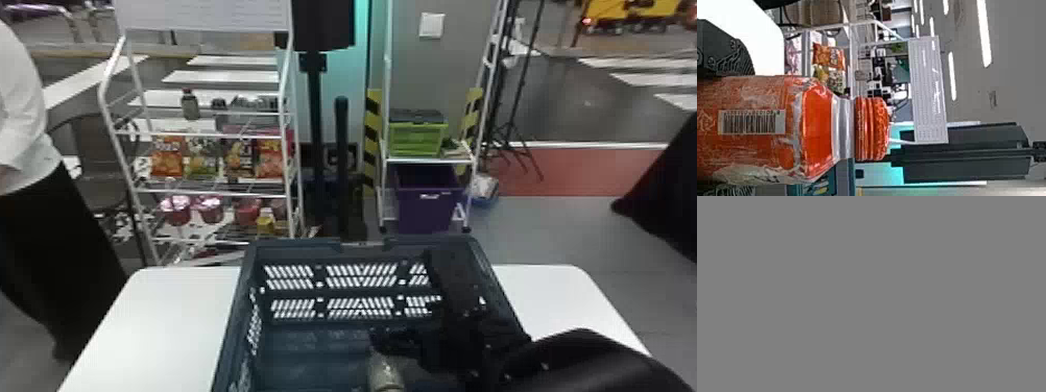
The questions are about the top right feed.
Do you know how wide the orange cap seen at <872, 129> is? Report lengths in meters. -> 0.019m.
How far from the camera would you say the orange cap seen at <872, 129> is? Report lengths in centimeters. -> 14.2cm.
